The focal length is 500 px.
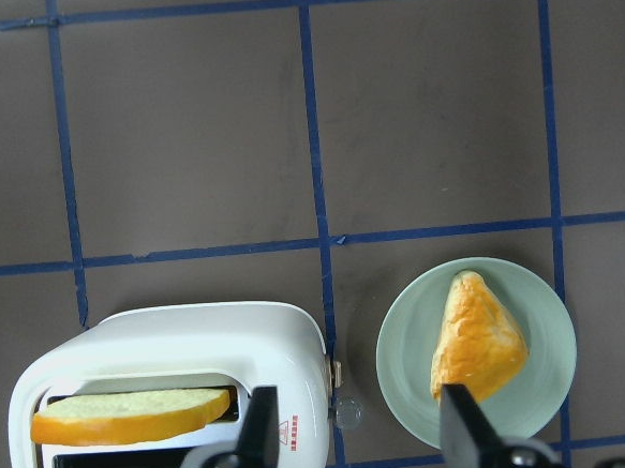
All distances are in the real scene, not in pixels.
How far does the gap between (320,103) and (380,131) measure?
0.07 meters

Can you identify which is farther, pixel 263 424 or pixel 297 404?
pixel 297 404

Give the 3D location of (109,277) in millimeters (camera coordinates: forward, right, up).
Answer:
(501, -203, -44)

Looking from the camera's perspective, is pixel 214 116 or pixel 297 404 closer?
pixel 297 404

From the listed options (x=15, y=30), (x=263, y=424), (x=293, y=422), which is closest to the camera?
(x=263, y=424)

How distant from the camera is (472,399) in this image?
5.52 inches

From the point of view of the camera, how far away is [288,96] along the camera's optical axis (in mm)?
490

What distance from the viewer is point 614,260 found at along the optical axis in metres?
0.50

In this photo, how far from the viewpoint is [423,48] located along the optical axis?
1.596 feet

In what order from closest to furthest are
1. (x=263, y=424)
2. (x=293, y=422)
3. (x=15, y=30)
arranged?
1. (x=263, y=424)
2. (x=293, y=422)
3. (x=15, y=30)

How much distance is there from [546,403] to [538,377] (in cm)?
2.6

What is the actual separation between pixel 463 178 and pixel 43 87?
424 millimetres

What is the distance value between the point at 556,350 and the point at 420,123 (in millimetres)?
269

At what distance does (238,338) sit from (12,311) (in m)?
0.28

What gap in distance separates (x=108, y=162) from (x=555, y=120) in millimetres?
449

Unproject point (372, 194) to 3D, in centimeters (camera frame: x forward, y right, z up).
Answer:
(49.8, 6.1, 4.0)

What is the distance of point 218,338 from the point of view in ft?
1.19

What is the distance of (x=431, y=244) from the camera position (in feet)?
1.65

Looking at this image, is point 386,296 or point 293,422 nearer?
point 293,422

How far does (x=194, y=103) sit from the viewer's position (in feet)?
1.61

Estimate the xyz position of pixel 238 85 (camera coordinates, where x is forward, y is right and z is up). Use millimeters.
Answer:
(488, -73, 147)

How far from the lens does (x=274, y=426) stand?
13.5 centimetres

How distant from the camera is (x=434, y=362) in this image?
0.49 m
